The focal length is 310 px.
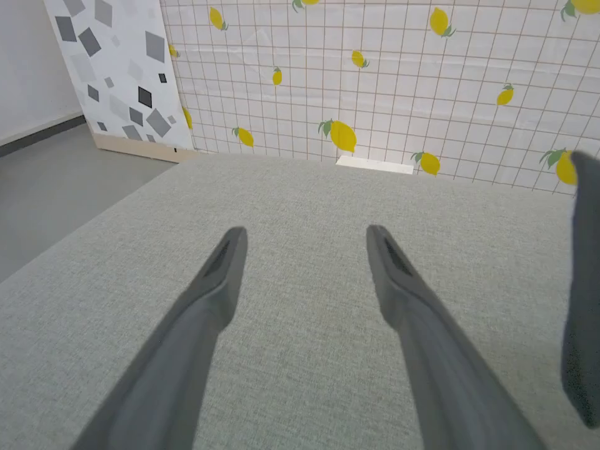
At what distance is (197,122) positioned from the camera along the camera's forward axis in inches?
43.07

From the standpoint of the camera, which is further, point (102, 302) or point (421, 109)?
point (421, 109)

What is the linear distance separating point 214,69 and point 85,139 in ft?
3.242

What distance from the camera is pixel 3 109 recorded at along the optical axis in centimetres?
131.3

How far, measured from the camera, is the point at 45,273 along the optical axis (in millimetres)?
283

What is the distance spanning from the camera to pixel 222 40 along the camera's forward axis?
883mm

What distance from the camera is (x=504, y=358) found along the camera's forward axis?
0.627ft

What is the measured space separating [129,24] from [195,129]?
381 mm

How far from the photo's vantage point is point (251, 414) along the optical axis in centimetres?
17.6

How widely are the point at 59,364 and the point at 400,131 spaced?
87.3 centimetres

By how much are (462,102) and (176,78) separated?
88.8cm

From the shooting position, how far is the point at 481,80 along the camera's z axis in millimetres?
724

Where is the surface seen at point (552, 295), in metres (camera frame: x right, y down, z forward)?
(0.189, 0.053, 0.228)

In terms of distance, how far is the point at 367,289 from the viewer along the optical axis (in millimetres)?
238

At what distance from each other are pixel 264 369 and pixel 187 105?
3.540ft

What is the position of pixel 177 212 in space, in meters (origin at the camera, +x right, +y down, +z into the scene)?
(-0.141, -0.014, 0.347)

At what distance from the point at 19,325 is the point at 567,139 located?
1.044m

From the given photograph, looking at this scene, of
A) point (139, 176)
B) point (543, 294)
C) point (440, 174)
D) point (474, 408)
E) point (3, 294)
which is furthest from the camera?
point (139, 176)

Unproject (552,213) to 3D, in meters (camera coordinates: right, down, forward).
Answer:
(0.268, -0.012, 0.323)

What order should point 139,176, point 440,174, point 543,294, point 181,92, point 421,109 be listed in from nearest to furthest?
1. point 543,294
2. point 421,109
3. point 440,174
4. point 181,92
5. point 139,176

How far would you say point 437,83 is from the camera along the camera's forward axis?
76.1cm

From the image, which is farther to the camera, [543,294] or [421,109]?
[421,109]

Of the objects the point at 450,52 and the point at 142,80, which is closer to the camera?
the point at 450,52
